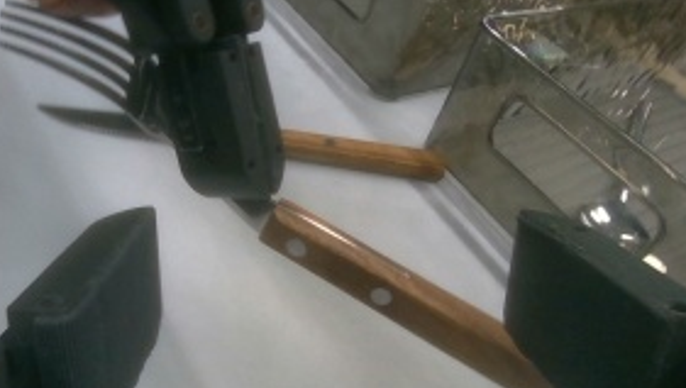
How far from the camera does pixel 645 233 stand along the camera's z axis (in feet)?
0.724

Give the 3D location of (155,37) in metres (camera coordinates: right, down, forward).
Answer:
(-0.043, -0.036, 0.117)

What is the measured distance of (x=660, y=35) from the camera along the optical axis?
0.380 meters

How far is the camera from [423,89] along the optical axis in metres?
0.335

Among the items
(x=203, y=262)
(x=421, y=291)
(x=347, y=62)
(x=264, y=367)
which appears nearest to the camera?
(x=421, y=291)

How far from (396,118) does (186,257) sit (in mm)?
158

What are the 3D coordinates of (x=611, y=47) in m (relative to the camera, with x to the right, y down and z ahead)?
(0.165, -0.091, 0.351)

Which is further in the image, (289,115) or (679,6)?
(679,6)

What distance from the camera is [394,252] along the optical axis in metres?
0.244

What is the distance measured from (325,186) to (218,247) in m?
0.066

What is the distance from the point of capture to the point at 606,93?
1.299ft

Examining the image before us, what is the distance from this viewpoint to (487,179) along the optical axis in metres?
0.271

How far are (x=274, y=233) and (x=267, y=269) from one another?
0.250ft

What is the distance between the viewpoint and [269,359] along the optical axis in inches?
7.54

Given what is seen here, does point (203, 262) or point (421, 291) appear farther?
point (203, 262)

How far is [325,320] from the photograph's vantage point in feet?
0.687

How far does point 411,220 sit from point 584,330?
0.582ft
